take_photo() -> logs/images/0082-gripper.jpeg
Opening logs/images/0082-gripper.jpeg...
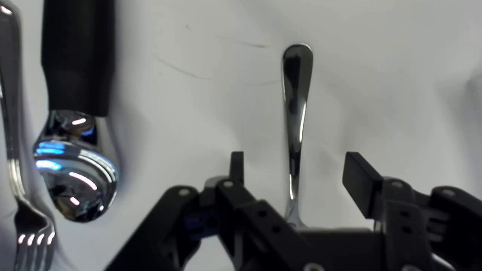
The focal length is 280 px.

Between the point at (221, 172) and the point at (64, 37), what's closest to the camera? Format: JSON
{"result": "point at (64, 37)"}
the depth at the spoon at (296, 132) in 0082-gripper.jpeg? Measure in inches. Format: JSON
{"result_in": 7.3}
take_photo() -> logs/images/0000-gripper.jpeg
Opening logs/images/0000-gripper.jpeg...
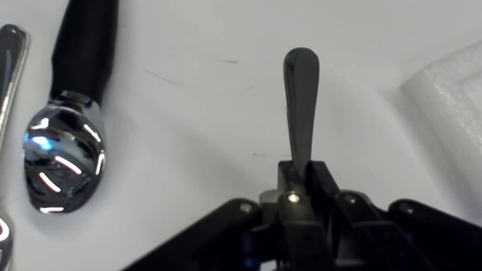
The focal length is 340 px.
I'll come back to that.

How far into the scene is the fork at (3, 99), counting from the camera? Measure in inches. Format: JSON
{"result_in": 8.5}
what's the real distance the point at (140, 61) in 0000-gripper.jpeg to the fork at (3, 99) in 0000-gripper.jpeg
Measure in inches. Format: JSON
{"result_in": 3.5}
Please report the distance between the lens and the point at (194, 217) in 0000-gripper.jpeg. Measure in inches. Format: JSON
{"result_in": 8.6}
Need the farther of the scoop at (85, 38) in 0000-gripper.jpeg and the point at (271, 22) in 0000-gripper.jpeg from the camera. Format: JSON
{"result": "point at (271, 22) in 0000-gripper.jpeg"}
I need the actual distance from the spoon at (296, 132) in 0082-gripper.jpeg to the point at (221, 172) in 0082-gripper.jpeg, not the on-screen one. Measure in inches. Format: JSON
{"result_in": 2.3}
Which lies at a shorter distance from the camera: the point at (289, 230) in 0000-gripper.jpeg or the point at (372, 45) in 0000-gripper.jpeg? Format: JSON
{"result": "point at (289, 230) in 0000-gripper.jpeg"}
